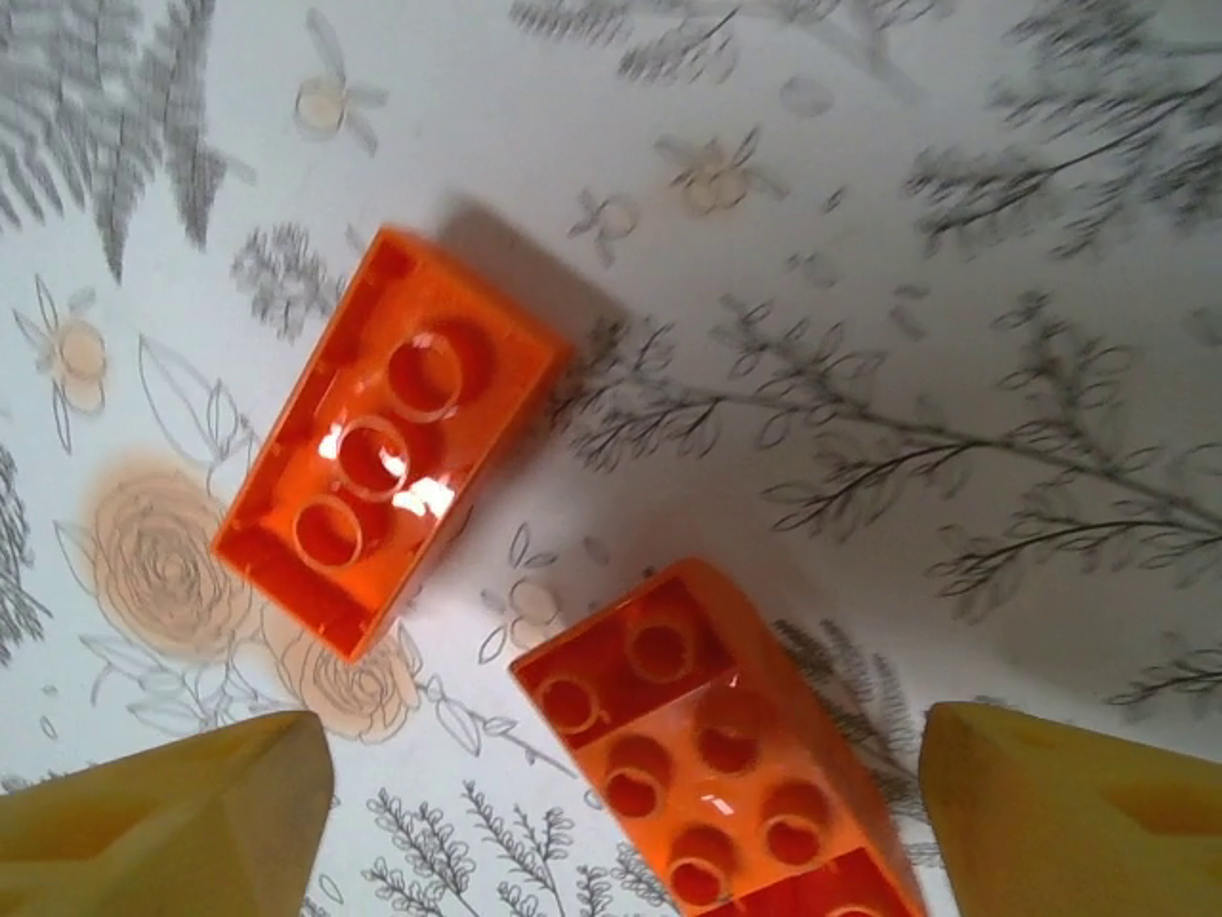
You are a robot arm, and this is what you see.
the orange brick near column 430, row 371 physical width ... 32 millimeters.
the orange brick near column 430, row 371 distance to camera ... 114 millimeters.
